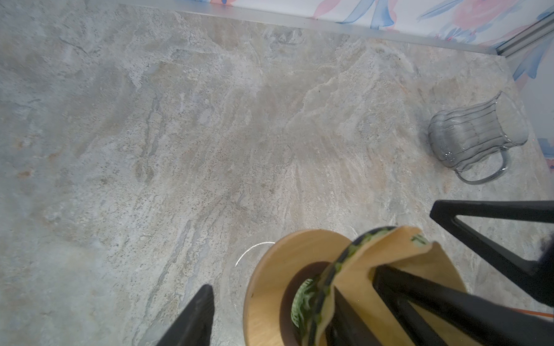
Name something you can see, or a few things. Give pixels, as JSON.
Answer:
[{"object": "glass pitcher", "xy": [472, 136]}]

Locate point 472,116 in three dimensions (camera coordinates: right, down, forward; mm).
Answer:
(307, -83, 340)

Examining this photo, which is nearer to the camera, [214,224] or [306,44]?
[214,224]

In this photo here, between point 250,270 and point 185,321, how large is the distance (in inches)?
7.20

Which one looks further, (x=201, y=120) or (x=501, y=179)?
(x=501, y=179)

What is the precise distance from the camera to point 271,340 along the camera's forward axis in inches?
4.79

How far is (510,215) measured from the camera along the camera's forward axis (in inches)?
5.44

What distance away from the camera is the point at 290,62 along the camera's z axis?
32.9 centimetres

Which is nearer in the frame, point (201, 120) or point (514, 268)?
point (514, 268)

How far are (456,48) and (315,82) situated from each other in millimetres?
443

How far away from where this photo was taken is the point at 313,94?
1.084 feet

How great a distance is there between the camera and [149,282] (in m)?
0.206

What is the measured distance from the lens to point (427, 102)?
0.423 m

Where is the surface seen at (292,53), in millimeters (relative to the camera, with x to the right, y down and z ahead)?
(25, -178, 334)

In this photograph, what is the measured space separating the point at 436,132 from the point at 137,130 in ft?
1.503

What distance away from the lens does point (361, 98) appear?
1.193 ft

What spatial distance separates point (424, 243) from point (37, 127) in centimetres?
33.9

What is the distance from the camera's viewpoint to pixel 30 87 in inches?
8.17
